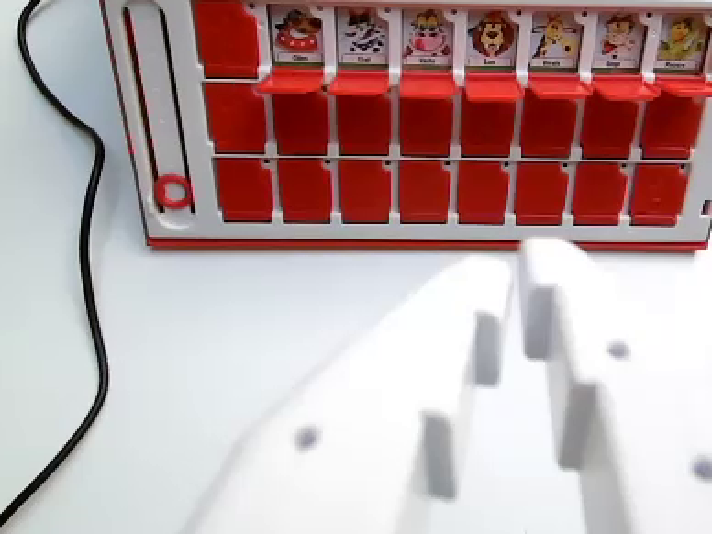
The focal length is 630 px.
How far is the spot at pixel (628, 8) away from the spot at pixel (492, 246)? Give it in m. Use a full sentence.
The distance of the spot at pixel (628, 8) from the spot at pixel (492, 246) is about 0.143 meters.

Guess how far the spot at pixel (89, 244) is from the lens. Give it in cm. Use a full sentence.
The spot at pixel (89, 244) appears at a camera distance of 36.5 centimeters.

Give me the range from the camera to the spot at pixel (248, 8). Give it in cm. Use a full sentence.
The spot at pixel (248, 8) appears at a camera distance of 29.2 centimeters.

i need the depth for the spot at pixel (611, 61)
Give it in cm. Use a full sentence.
Measured from the camera, the spot at pixel (611, 61) is 29.5 centimeters away.

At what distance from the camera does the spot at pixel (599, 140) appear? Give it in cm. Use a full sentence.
The spot at pixel (599, 140) lies at roughly 31.2 centimeters from the camera.

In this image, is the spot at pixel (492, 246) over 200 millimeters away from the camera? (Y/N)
Y

